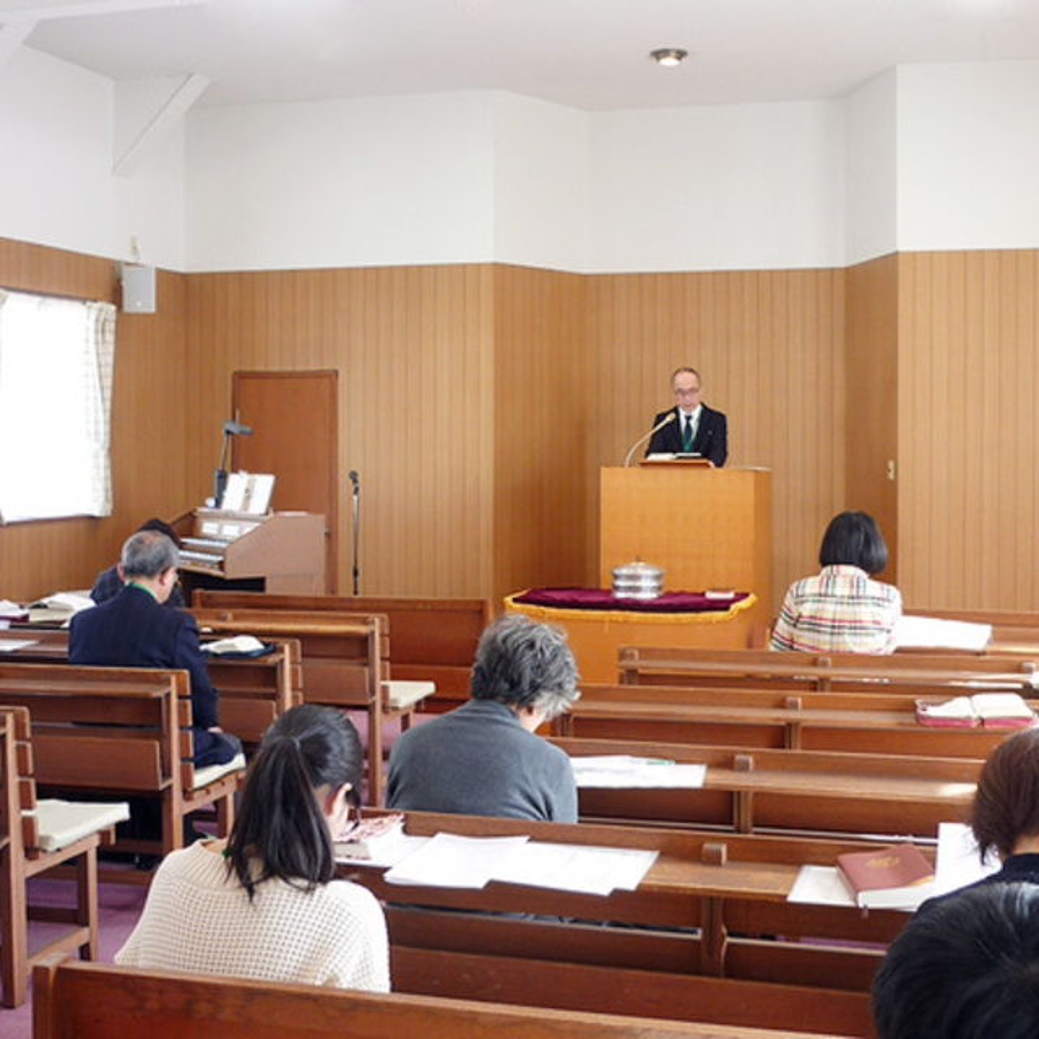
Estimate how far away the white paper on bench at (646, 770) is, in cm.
305.1
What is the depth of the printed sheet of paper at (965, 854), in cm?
220.7
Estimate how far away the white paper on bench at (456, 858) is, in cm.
236.3
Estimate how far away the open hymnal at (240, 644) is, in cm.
475.0
